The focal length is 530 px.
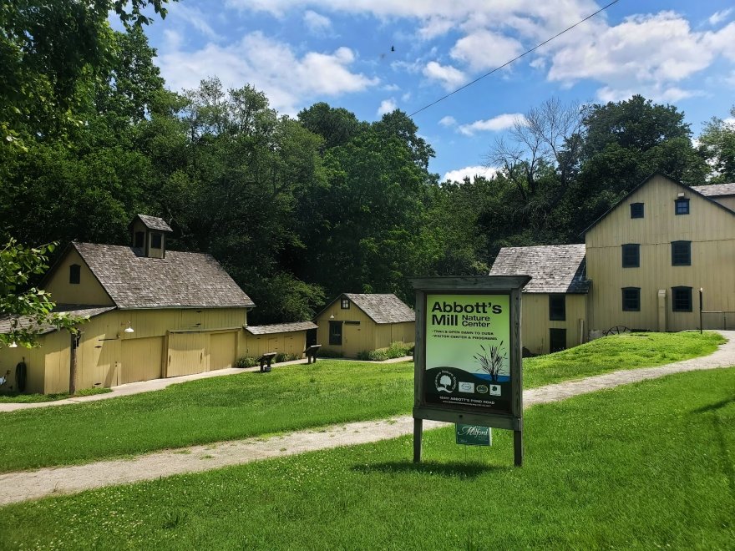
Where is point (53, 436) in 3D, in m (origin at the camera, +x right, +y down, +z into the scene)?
(-7.28, 3.73, 12.20)

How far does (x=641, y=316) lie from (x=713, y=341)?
29.8ft

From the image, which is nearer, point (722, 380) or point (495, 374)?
point (495, 374)

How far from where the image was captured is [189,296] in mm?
29500

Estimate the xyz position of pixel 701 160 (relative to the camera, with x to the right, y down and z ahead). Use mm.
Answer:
(33344, -11476, 52531)

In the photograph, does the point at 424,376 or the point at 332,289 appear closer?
the point at 424,376

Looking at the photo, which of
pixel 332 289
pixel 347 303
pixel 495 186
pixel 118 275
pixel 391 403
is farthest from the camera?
pixel 495 186

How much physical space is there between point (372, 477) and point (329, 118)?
190 ft

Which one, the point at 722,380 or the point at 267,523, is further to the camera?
the point at 722,380

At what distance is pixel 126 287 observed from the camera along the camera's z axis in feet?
87.7

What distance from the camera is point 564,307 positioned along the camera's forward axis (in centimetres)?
3400

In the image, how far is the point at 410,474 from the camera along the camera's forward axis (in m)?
7.34

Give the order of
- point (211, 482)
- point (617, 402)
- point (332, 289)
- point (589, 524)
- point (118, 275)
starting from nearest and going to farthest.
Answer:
point (589, 524) < point (211, 482) < point (617, 402) < point (118, 275) < point (332, 289)

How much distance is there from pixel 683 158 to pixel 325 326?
39.6 meters

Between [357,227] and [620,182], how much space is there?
28.1 meters

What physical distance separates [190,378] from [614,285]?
26104mm

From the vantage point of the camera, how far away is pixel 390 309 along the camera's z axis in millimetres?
39844

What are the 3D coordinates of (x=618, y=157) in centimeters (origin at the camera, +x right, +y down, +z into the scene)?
(2556, -1204, 5353)

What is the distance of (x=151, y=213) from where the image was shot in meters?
37.4

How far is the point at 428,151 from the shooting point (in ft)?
222

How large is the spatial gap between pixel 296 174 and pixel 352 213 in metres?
8.94

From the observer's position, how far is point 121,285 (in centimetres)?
2662

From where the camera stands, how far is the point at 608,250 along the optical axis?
3378cm
